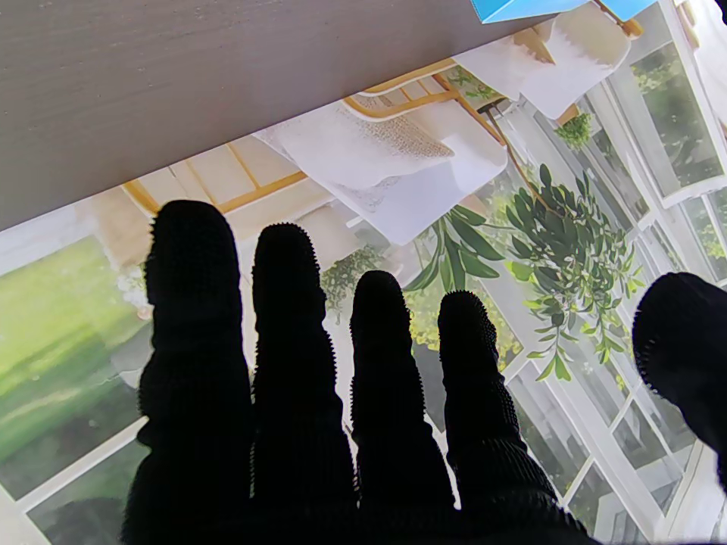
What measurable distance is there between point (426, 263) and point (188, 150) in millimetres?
313

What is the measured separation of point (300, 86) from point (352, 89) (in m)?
0.15

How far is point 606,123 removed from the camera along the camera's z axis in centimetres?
89.9

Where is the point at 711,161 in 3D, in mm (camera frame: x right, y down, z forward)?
(783, -250, 901)

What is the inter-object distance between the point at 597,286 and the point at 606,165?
1.042ft

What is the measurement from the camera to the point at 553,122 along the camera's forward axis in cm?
80.6

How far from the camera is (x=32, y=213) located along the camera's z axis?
373 mm

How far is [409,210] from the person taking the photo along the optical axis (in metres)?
0.56

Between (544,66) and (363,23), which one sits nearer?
(363,23)

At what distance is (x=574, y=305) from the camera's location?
0.64 m

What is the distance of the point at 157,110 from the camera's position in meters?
0.31

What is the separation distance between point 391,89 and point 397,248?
26.0 cm

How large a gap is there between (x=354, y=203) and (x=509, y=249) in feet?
0.83

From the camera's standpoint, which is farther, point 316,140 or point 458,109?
point 458,109

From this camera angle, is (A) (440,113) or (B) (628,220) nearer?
(A) (440,113)

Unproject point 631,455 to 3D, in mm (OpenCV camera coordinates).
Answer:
(402, 274, 609)

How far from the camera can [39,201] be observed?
35.6cm

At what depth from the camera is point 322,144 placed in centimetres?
53.9

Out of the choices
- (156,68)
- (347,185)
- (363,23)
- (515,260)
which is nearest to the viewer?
(156,68)

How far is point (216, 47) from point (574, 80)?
2.916ft

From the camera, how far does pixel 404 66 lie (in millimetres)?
594

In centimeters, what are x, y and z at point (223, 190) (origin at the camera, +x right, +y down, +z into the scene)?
(-15.8, -9.3, 46.9)

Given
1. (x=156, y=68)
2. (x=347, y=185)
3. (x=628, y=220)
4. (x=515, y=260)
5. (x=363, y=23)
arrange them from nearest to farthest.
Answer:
1. (x=156, y=68)
2. (x=363, y=23)
3. (x=347, y=185)
4. (x=515, y=260)
5. (x=628, y=220)
